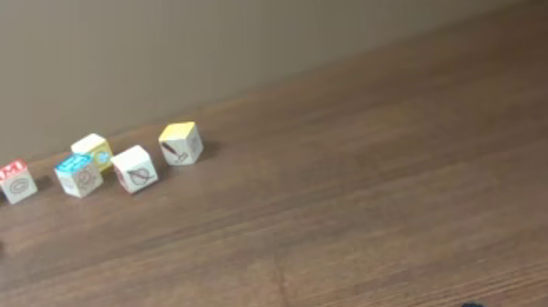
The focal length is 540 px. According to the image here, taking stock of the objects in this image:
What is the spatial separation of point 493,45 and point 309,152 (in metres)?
0.245

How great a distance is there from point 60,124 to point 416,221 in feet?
1.343

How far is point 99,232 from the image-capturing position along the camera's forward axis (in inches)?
17.87

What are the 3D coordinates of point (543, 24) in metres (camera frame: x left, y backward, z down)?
(-0.278, -0.609, -0.136)

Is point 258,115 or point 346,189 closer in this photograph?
point 346,189

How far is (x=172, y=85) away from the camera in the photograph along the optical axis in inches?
24.11

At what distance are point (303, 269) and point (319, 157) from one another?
136 mm

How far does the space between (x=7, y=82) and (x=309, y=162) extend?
34.6 cm

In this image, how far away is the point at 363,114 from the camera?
529 mm

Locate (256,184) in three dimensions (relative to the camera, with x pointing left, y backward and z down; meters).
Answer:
(0.017, -0.467, 0.026)

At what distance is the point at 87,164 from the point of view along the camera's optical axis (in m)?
0.506

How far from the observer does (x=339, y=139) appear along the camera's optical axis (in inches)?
19.66

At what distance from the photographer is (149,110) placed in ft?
2.033

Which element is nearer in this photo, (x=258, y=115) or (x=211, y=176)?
(x=211, y=176)

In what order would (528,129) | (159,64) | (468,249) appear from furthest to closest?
(159,64), (528,129), (468,249)

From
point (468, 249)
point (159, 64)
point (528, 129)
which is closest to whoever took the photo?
point (468, 249)

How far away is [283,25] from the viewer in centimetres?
61.2

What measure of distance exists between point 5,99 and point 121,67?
13.6cm

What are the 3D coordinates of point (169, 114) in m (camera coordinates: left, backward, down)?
(0.124, -0.627, -0.046)

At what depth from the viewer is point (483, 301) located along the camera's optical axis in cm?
32.2

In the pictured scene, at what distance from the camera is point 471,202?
0.392 metres

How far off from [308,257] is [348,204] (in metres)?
0.060
